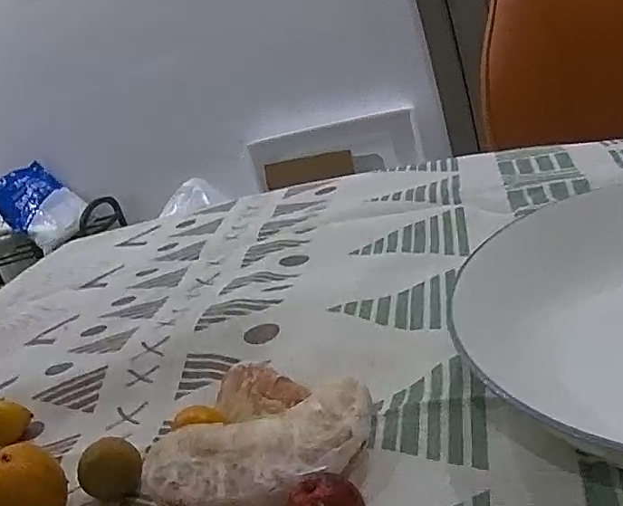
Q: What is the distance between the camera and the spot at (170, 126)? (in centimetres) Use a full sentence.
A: The distance from the camera to the spot at (170, 126) is 191 centimetres.
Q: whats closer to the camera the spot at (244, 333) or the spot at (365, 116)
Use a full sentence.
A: In this photo, of the spot at (244, 333) and the spot at (365, 116), the one closer to the camera is the spot at (244, 333).
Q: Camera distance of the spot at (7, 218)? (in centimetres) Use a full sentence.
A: The spot at (7, 218) appears at a camera distance of 189 centimetres.
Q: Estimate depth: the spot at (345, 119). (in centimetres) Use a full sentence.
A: Looking through the camera, the spot at (345, 119) is about 178 centimetres away.
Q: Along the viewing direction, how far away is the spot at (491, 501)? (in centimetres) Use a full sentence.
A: The camera's distance to the spot at (491, 501) comes out to 20 centimetres.
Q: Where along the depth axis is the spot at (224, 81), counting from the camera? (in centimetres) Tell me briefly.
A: The spot at (224, 81) is at a depth of 182 centimetres.
